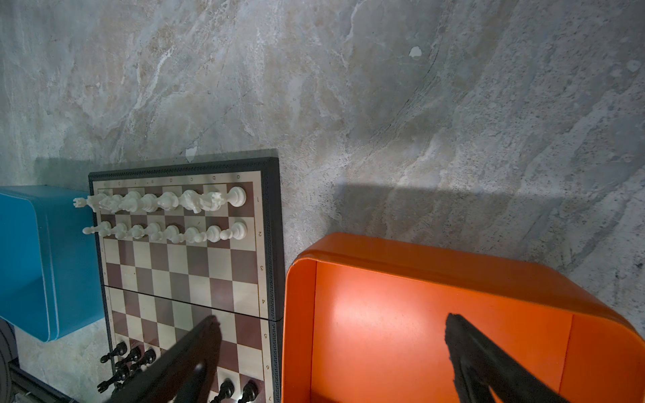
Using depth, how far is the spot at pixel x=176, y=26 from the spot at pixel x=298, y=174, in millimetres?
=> 214 millimetres.
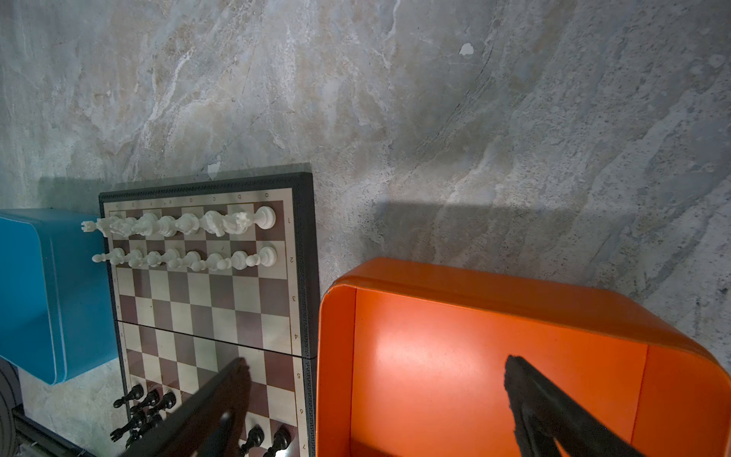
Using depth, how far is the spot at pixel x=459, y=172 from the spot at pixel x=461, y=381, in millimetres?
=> 139 millimetres.
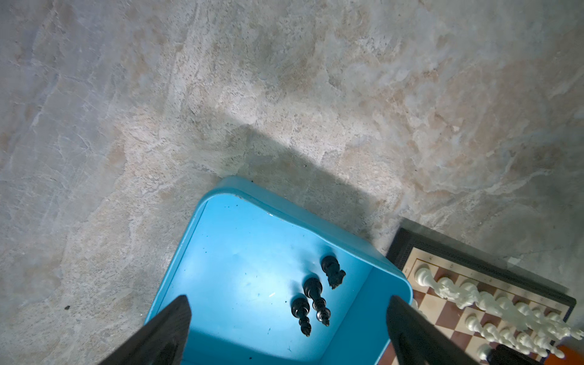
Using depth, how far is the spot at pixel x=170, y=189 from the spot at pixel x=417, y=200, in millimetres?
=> 246 millimetres.
